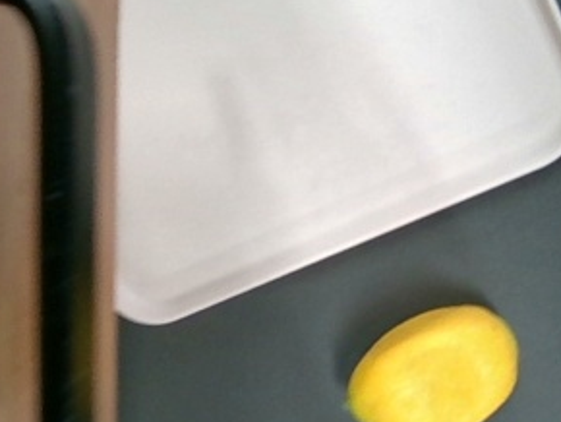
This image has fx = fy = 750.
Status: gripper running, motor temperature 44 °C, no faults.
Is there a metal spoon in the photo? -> No, there is no metal spoon in view.
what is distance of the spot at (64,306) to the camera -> 5.4 in from the camera.
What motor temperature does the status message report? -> 44 °C
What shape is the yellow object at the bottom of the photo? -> Roughly oval
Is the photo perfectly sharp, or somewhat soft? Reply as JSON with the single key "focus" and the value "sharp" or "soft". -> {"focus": "soft"}
